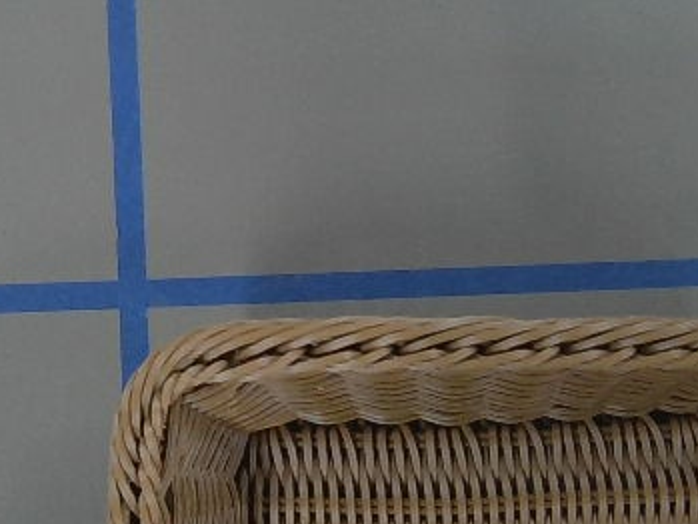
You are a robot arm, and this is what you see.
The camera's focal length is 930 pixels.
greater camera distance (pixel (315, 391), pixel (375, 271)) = pixel (375, 271)
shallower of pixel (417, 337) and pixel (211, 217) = pixel (417, 337)
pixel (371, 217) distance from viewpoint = 0.33 m
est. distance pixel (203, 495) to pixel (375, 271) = 0.10 m
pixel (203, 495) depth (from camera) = 0.29 m
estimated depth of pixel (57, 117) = 0.32 m
